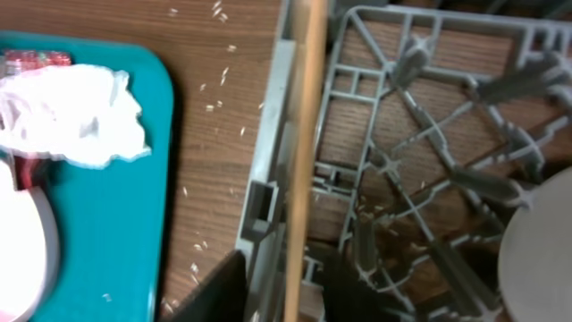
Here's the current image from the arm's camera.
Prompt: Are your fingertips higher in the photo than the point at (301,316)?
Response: yes

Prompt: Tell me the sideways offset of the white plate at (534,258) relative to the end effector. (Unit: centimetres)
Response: 12.5 right

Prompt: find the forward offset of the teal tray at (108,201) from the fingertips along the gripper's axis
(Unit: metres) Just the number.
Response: 0.168

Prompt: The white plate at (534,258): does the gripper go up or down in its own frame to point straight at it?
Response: down

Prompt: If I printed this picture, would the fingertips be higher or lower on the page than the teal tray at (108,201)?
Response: lower

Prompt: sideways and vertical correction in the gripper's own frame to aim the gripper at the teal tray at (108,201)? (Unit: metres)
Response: 0.173 left, then 0.084 down

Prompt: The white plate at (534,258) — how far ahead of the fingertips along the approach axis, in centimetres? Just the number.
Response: 3.9

